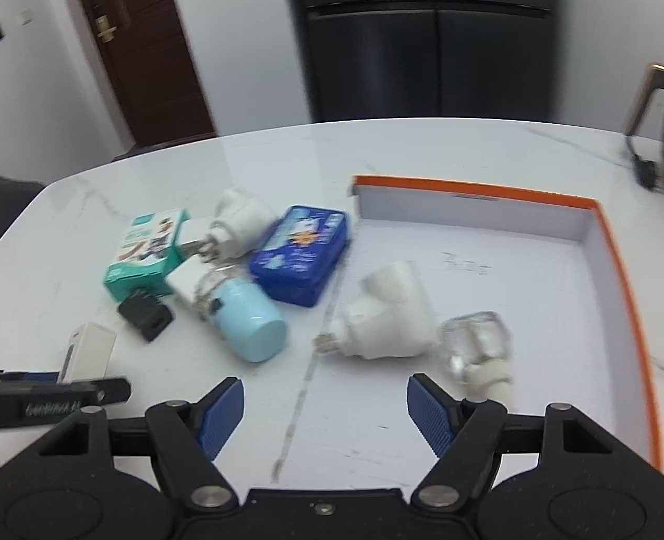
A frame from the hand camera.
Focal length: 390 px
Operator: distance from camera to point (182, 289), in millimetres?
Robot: 304 mm
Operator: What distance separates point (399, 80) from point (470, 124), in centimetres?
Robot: 77.8 cm
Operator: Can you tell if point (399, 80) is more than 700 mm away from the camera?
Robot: yep
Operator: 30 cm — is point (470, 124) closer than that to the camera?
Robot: nope
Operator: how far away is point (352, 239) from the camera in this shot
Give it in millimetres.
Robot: 352 mm
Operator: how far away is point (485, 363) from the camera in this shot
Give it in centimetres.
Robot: 21.9 cm
